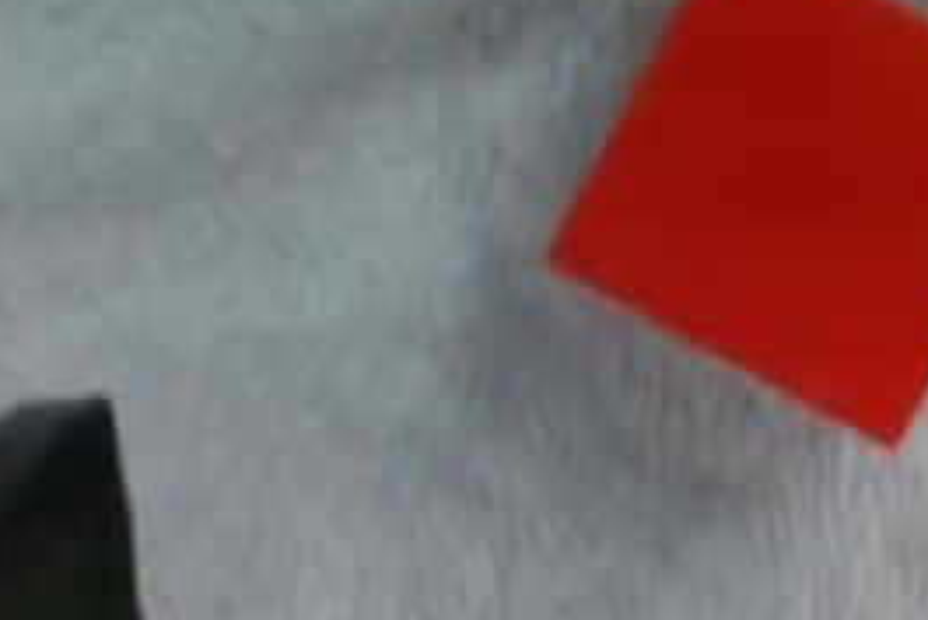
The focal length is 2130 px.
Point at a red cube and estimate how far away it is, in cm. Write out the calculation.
Pixel: (810, 190)
Opposite edges: (719, 356), (907, 8)
Size in pixels = sqrt((907 - 719)^2 + (356 - 8)^2) = 396 px
Actual size ≈ 3.8 cm
Depth = focal length * actual size / size in pixels = 2130 * 3.8 / 396 = 20.4 cm
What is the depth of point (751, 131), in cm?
20.5
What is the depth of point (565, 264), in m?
0.206
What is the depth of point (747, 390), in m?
0.242
